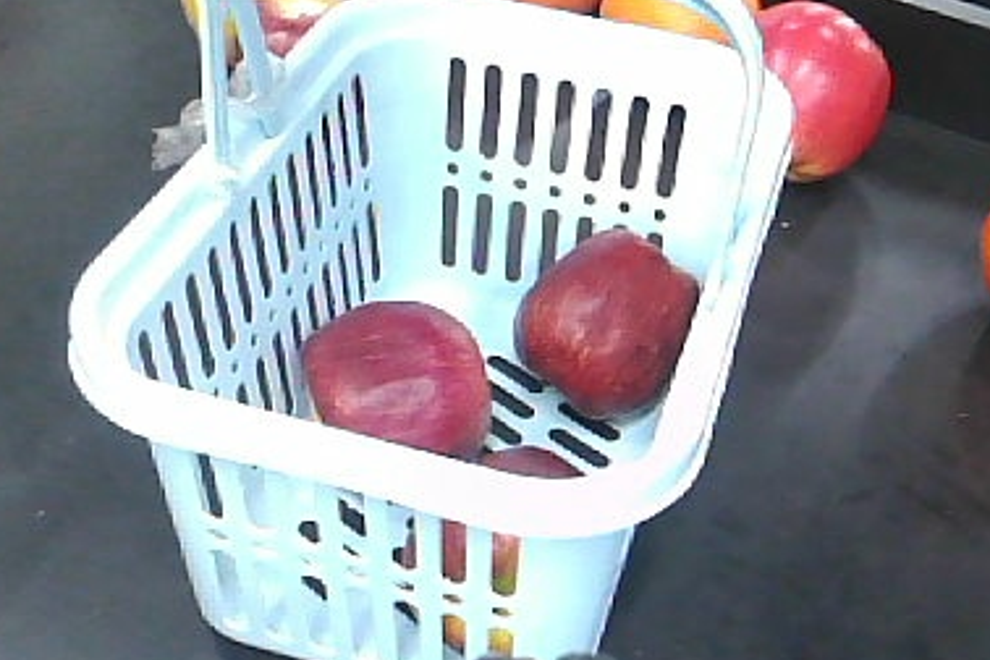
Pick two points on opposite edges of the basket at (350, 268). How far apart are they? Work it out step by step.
Real size: about 19.9 cm
Edge pixels: (141, 209), (726, 376)
Size in pixels = sqrt((726 - 141)^2 + (376 - 209)^2) = 608 px
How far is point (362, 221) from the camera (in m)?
0.582
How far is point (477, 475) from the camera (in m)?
0.352
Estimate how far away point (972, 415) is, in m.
0.617
